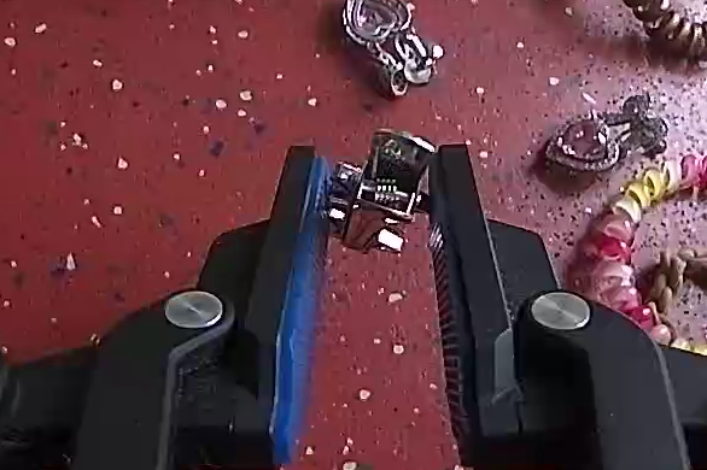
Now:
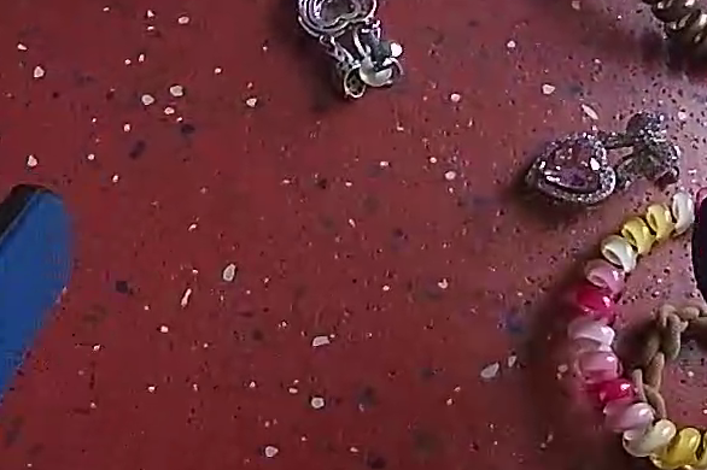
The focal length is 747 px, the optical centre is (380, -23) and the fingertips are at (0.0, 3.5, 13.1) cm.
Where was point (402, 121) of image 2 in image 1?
[439, 111]
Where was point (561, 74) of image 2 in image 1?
[563, 68]
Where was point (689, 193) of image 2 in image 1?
[675, 161]
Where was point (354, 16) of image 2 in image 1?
[393, 25]
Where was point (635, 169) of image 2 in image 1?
[633, 141]
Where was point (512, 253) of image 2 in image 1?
[539, 215]
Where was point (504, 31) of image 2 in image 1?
[514, 34]
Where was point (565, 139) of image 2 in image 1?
[574, 120]
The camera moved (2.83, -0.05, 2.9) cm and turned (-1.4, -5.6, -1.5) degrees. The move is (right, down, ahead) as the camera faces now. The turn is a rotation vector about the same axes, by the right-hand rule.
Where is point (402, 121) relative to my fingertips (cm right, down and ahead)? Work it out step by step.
In image 1: (439, 111)
Lens distortion: small
Without the rotation = (439, 111) rotated by (1.4, 5.6, 1.5) degrees = (510, 96)
Shift in x = 510 - 402 = 108 px
Pixels from centre = 510 - 380 = 130 px
Depth = (focal length * move right - pixels from centre * move ahead) / shift = (747 * 2.83 - 130 * 2.9) / 108 = (2114.01 - 377) / 108 = 1737.01 / 108 = 16.1 cm
Right of the camera = (x - centre x) * depth / focal length = (402 - 380) * 16.1 / 747 = 0.5 cm
Down from the camera = (y - centre y) * depth / focal length = (121 - (-23)) * 16.1 / 747 = 3.1 cm
From the fingertips = (right, down, depth) - fingertips = (0.5, 3.1, 16.1) - (0.0, 3.5, 13.1) = (0.5, -0.4, 3.0) cm
Between the fingers? no
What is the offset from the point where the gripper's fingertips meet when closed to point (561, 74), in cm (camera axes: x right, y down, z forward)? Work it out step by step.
In image 1: (563, 68)
Lens distortion: small
Without the rotation = (563, 68) rotated by (1.4, 5.6, 1.5) degrees = (640, 58)
Shift in x = 640 - 561 = 79 px
Pixels from centre = 640 - 380 = 260 px
Depth = (focal length * move right - pixels from centre * move ahead) / shift = (747 * 2.83 - 260 * 2.9) / 79 = (2114.01 - 754) / 79 = 1360.01 / 79 = 17.2 cm
Right of the camera = (x - centre x) * depth / focal length = (561 - 380) * 17.2 / 747 = 4.2 cm
Down from the camera = (y - centre y) * depth / focal length = (74 - (-23)) * 17.2 / 747 = 2.2 cm
From the fingertips = (right, down, depth) - fingertips = (4.2, 2.2, 17.2) - (0.0, 3.5, 13.1) = (4.2, -1.3, 4.1) cm
Between the fingers? no
